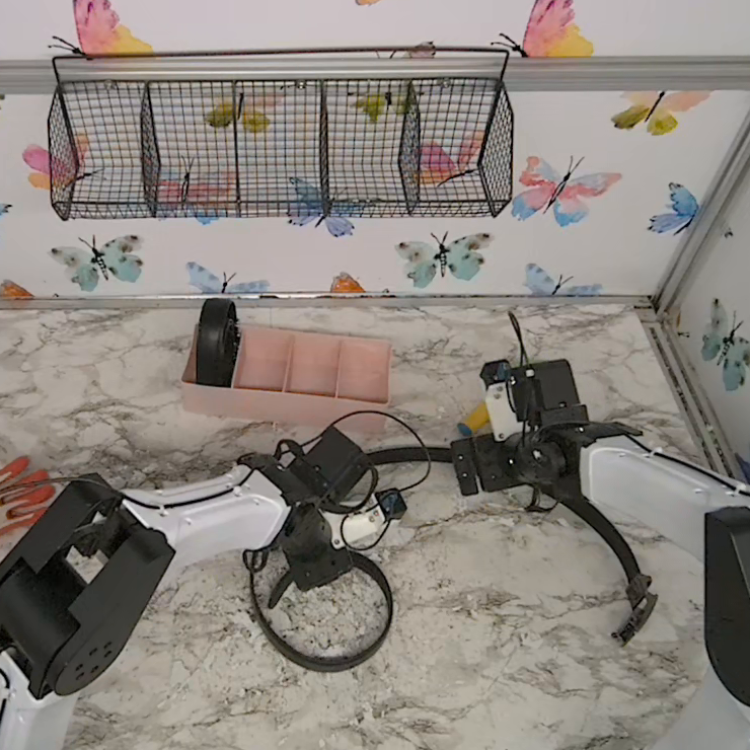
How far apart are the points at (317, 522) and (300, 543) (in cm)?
2.7
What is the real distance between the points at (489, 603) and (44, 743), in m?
0.548
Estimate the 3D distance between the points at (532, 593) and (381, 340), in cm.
43.6
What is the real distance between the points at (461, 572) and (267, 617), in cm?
24.7
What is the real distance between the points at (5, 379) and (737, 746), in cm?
97.9
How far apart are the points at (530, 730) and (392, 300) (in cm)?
68.1
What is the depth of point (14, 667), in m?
0.545
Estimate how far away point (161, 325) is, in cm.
122.8
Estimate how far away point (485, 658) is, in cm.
87.9
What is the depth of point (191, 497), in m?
0.604
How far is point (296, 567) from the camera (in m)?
0.856
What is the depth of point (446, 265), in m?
1.243
